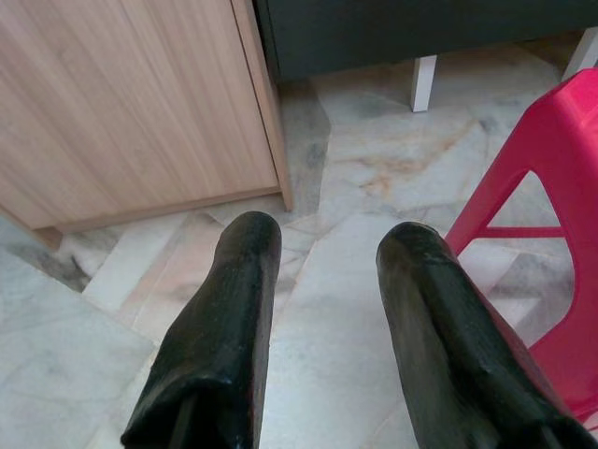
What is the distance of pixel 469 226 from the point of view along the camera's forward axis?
552 mm

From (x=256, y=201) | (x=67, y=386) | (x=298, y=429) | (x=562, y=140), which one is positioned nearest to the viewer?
(x=562, y=140)

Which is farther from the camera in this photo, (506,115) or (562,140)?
(506,115)

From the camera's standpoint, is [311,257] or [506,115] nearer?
[311,257]

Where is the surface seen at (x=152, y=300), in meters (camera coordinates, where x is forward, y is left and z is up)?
(0.769, 0.312, -0.162)

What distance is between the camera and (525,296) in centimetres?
68.1

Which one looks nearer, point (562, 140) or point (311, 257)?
point (562, 140)

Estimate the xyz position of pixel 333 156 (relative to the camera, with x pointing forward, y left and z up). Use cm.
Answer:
(95.0, -6.9, 16.1)

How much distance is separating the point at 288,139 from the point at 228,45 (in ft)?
1.554

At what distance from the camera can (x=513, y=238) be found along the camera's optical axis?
743 mm

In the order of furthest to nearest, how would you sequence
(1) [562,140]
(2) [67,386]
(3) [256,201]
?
(3) [256,201], (2) [67,386], (1) [562,140]

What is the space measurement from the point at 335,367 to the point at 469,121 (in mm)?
698

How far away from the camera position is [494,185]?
0.462 m

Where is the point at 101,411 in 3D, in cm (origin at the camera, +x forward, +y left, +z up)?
(65.4, 35.7, -33.1)

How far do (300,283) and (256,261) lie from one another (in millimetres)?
684

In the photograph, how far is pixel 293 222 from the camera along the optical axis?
843 mm

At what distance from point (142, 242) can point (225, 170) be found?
288mm

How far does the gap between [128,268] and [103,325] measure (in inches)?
4.99

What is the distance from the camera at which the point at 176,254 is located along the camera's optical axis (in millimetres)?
827

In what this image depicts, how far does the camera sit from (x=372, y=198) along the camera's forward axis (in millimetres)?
856

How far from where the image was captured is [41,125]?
23.83 inches

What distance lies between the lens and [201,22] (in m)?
0.510

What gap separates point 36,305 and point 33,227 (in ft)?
0.541
